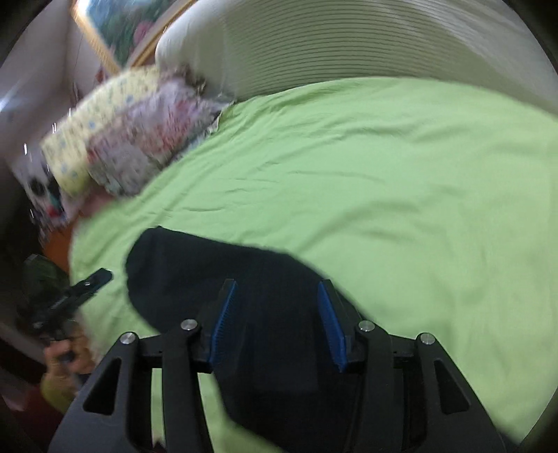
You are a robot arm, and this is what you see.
Input: The spot at pixel (340, 312) — depth? Round it.
Output: 9cm.
Input: how far is it the spot at pixel (138, 175) to the spot at pixel (209, 120)
Round it.
Output: 25cm.
Input: Tell me the distance from the viewpoint to the spot at pixel (367, 63). Round it.
Output: 30cm.
